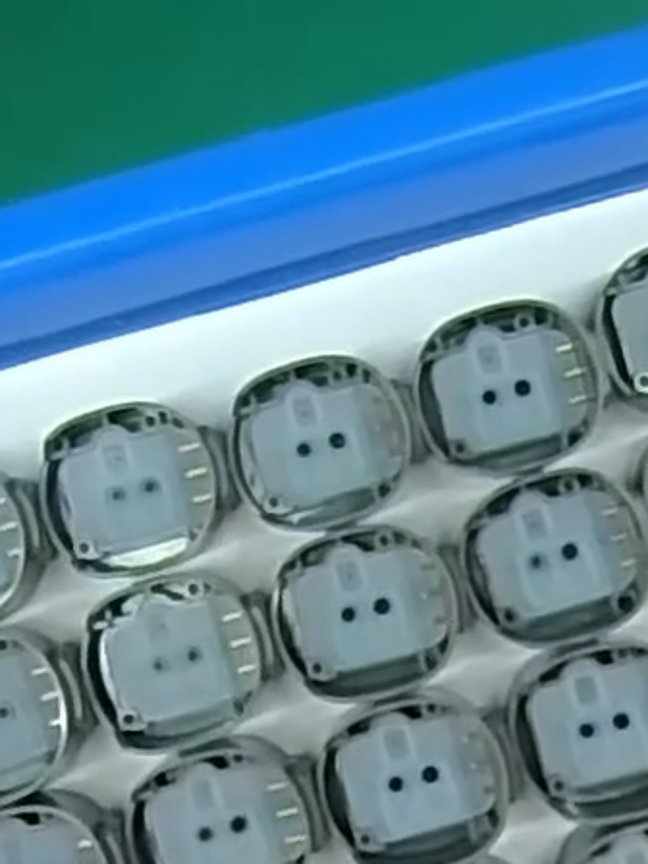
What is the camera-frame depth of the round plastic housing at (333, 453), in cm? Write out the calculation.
Edge pixels: (232, 444), (412, 444)
True size across the line of sight ≈ 2.7 cm
Apparent size = 412 − 232 = 180 px
Focal length ≈ 1290 px
Depth = focal length × true size ÷ apparent size = 1290 × 2.7 ÷ 180 = 19.4 cm
